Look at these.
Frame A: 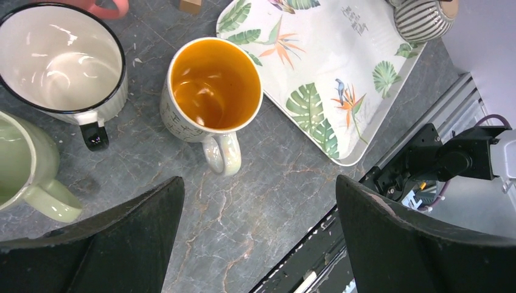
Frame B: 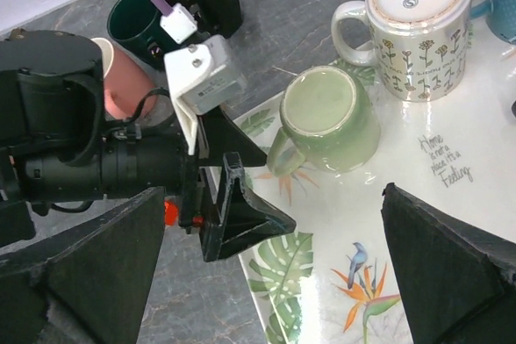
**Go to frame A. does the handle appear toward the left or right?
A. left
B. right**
A

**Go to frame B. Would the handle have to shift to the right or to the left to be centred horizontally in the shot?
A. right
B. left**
B

